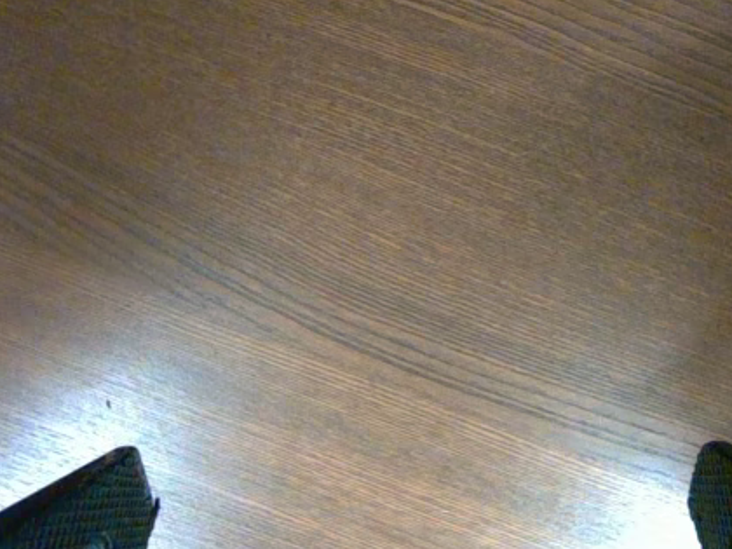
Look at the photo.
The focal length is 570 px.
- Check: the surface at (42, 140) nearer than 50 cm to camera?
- Yes.
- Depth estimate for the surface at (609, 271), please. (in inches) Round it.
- 10 in.
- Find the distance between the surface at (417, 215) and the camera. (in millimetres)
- 265 mm.
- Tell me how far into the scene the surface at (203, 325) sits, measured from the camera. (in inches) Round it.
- 12 in.
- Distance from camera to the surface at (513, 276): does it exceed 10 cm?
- Yes.
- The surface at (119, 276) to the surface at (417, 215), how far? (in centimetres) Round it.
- 15 cm.
